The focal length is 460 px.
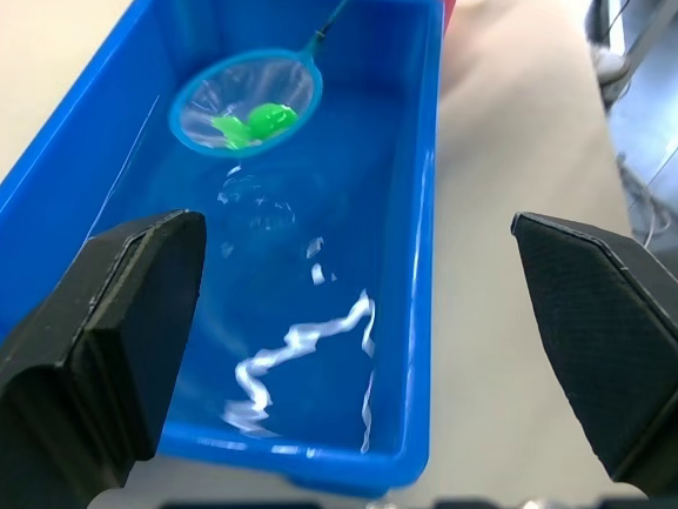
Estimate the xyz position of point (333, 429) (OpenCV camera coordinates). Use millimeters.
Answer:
(-3, 80, 211)

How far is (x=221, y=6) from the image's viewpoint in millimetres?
288

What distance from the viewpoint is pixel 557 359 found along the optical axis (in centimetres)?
8.5

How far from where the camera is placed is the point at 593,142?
353mm

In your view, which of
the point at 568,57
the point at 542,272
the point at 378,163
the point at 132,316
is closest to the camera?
the point at 132,316

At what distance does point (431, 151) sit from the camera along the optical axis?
225 mm

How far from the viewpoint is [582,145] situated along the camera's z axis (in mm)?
352

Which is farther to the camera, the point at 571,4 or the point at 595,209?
the point at 571,4

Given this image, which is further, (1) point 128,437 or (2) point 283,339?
(2) point 283,339

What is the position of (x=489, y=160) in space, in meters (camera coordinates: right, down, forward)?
(0.110, -0.069, 0.336)

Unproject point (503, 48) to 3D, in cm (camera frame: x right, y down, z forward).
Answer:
(14.6, -18.3, 40.6)

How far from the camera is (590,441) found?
0.07 m

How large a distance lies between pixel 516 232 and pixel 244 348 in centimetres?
16.5

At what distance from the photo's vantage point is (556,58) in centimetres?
40.5

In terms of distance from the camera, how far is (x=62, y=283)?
64mm

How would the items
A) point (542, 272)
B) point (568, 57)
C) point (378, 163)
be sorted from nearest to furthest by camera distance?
point (542, 272), point (378, 163), point (568, 57)

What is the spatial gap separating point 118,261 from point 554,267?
7.5 cm

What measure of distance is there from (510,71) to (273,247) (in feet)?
0.89

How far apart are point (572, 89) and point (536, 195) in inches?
5.17

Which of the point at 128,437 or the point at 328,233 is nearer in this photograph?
the point at 128,437

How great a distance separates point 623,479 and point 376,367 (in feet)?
0.51

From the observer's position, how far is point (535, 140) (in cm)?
35.3

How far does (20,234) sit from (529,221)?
215 mm
